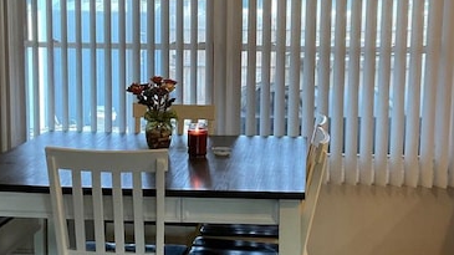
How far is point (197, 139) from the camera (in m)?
3.705
